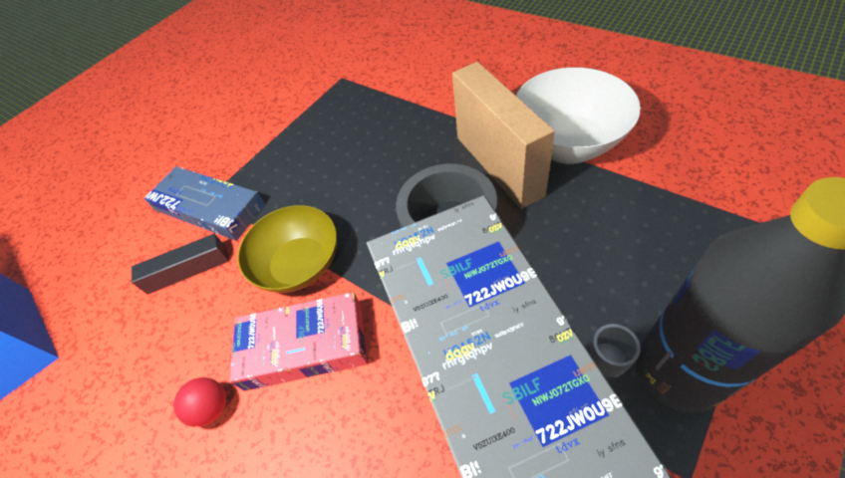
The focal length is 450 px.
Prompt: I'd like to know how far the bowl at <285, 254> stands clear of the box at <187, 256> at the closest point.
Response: 3cm

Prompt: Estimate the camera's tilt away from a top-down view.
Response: 36°

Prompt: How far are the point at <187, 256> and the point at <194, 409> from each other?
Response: 17cm

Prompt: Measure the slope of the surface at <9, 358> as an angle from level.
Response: 90°

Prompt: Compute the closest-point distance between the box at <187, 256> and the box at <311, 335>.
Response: 9cm

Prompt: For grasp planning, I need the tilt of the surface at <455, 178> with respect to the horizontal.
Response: 90°

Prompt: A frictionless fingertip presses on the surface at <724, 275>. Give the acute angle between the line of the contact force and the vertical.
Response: 64°

